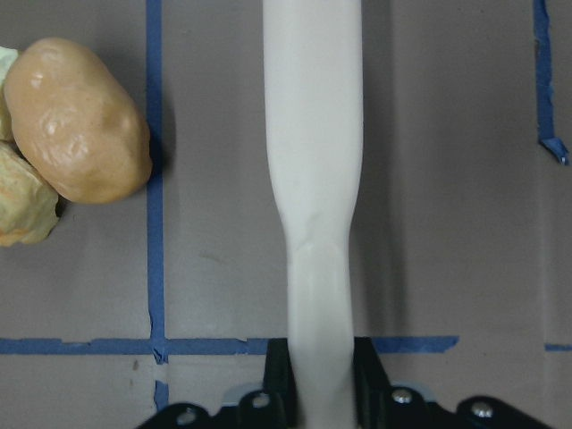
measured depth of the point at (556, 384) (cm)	24.6
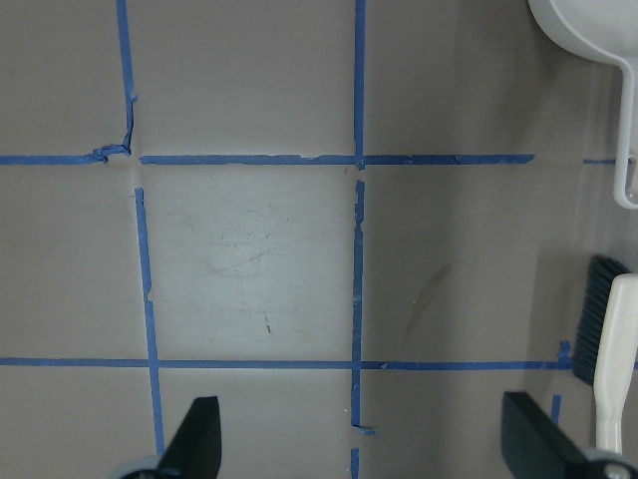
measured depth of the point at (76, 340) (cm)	54.2
